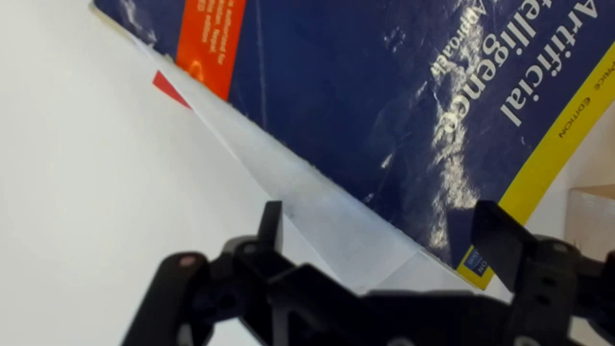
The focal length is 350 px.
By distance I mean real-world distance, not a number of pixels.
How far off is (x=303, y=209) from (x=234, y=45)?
0.091 meters

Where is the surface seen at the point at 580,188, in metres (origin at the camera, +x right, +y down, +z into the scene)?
(0.205, 0.011, 0.268)

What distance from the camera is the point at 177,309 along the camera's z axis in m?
0.088

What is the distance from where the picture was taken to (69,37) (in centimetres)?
17.9

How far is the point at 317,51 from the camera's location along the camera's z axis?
16.9cm

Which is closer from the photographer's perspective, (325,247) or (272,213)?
(272,213)

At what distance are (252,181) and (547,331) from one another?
16.3 centimetres

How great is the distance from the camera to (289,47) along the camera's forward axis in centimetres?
16.5

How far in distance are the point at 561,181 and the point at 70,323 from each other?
34.3 centimetres

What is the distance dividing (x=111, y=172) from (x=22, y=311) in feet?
0.306

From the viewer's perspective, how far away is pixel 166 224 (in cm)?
20.6

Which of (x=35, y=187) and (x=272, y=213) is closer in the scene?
(x=272, y=213)

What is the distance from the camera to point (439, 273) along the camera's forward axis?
220 millimetres

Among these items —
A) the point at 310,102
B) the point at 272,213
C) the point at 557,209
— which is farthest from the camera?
the point at 557,209

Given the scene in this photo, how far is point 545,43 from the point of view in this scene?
19.6cm

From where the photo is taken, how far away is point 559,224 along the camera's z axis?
0.893 ft

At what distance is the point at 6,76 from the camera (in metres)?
0.177

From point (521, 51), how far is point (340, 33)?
104mm

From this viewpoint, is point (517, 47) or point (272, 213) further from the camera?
point (517, 47)

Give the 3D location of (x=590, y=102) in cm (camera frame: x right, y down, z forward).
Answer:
(16.6, -4.3, 20.9)

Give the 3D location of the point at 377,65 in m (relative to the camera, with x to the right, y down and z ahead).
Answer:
(0.034, -0.055, 0.177)

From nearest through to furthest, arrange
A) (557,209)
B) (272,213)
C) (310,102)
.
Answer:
(272,213)
(310,102)
(557,209)

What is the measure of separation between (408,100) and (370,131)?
0.026 metres
